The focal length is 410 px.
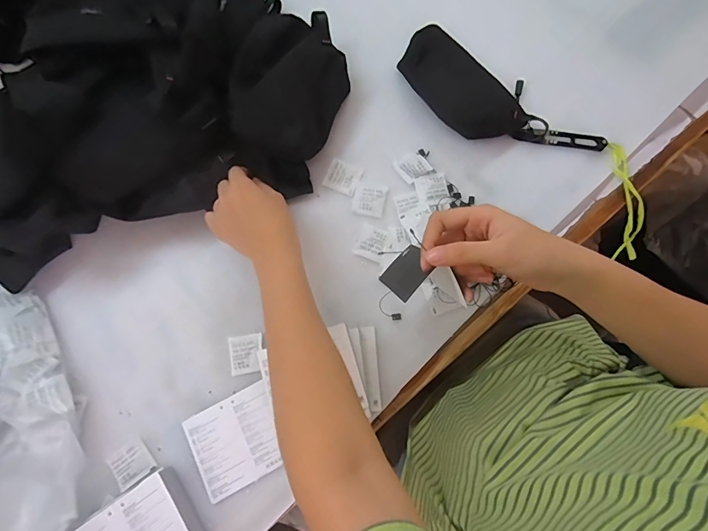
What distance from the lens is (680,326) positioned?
32.8cm

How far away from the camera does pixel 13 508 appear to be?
1.339ft

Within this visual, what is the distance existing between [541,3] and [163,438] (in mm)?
736

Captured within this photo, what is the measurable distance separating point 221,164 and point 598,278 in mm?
418

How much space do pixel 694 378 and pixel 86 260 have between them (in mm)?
657

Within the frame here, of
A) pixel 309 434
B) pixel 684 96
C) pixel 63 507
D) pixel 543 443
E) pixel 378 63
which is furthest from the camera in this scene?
pixel 378 63

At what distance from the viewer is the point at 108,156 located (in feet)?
1.514

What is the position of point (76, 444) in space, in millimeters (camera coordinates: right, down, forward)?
(-284, 184, 448)

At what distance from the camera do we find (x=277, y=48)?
51.7 centimetres

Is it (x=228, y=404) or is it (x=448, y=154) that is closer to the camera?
(x=228, y=404)

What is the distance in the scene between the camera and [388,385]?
0.451 metres

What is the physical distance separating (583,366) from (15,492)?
22.03 inches

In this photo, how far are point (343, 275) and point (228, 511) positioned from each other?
27.3 centimetres

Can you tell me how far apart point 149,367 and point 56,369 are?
95 millimetres

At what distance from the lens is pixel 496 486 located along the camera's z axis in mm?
317

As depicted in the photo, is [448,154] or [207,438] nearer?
[207,438]

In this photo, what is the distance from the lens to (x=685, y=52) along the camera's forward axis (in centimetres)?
50.7

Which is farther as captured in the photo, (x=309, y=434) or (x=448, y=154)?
(x=448, y=154)

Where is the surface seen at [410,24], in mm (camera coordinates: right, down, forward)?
(97, -406, 672)

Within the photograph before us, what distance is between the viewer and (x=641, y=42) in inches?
20.22

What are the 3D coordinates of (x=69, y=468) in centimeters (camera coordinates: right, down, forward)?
(-29.2, 21.0, 45.1)

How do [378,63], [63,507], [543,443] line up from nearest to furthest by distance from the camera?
[543,443]
[63,507]
[378,63]

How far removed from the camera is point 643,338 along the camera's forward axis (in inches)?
13.43
